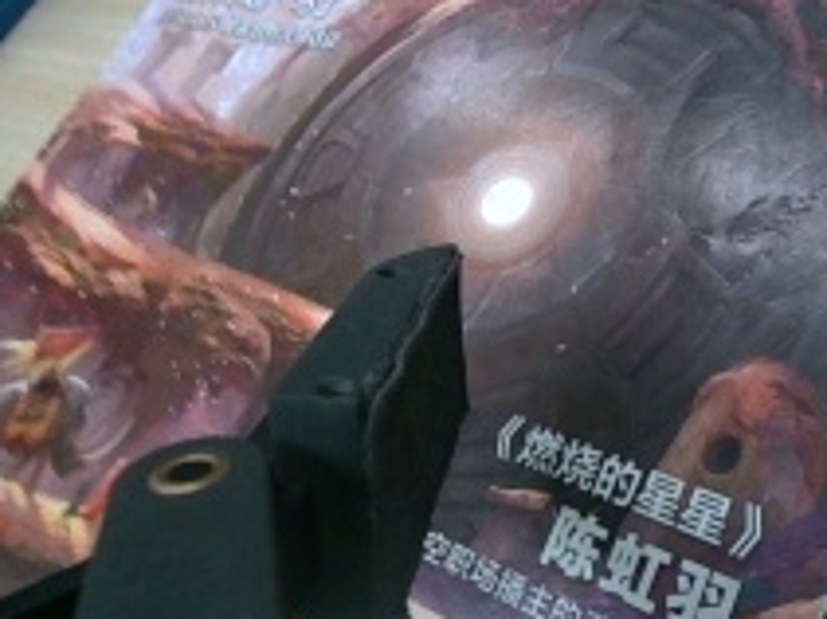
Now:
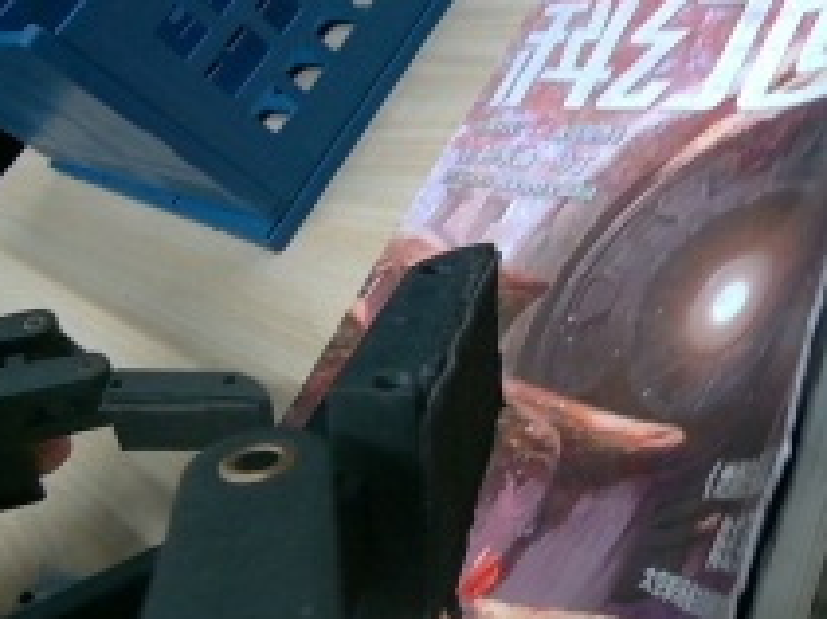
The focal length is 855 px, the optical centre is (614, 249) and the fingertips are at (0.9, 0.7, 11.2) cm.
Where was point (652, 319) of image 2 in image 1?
[397, 200]
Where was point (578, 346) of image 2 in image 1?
[300, 225]
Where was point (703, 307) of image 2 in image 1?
[467, 199]
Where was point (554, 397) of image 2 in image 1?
[265, 287]
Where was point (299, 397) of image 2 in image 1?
out of view
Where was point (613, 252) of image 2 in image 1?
[353, 113]
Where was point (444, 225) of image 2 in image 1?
[154, 75]
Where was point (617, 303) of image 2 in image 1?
[353, 175]
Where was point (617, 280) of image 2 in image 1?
[355, 146]
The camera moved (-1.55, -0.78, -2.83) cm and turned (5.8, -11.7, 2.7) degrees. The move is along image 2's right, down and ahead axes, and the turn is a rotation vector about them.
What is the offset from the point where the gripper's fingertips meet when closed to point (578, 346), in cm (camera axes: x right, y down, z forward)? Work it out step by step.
In image 1: (300, 225)
Lens distortion: small
With the camera's turn undone = (300, 225) rotated by (-5.8, 11.7, -2.7) degrees = (487, 321)
Disparity in x = 487 - 578 = -91 px
Pixels from centre = 487 - 614 = -127 px
Depth = (focal length × move right - pixels from centre × move ahead) / disparity = (855 × (-1.55) - (-127) × (-2.83)) / (-91) = (-1325.25 - 359.41) / (-91) = -1684.66 / (-91) = 18.5 cm
Right of the camera = (x - centre x) × depth / focal length = (578 - 614) × 18.5 / 855 = -0.8 cm
Down from the camera = (y - centre y) × depth / focal length = (346 - 249) × 18.5 / 855 = 2.1 cm
From the fingertips = (right, down, depth) - fingertips = (-0.8, 2.1, 18.5) - (0.9, 0.7, 11.2) = (-1.7, 1.4, 7.3) cm
Would closing now pinch that exact spot? no
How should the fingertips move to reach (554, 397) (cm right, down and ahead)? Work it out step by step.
In image 1: (265, 287)
Lens distortion: small
With the camera's turn undone = (265, 287) rotated by (-5.8, 11.7, -2.7) degrees = (457, 382)
Disparity in x = 457 - 554 = -97 px
Pixels from centre = 457 - 614 = -157 px
Depth = (focal length × move right - pixels from centre × move ahead) / disparity = (855 × (-1.55) - (-157) × (-2.83)) / (-97) = (-1325.25 - 444.31) / (-97) = -1769.56 / (-97) = 18.2 cm
Right of the camera = (x - centre x) × depth / focal length = (554 - 614) × 18.2 / 855 = -1.3 cm
Down from the camera = (y - centre y) × depth / focal length = (397 - 249) × 18.2 / 855 = 3.2 cm
From the fingertips = (right, down, depth) - fingertips = (-1.3, 3.2, 18.2) - (0.9, 0.7, 11.2) = (-2.2, 2.5, 7.0) cm
Would closing now pinch that exact spot? no
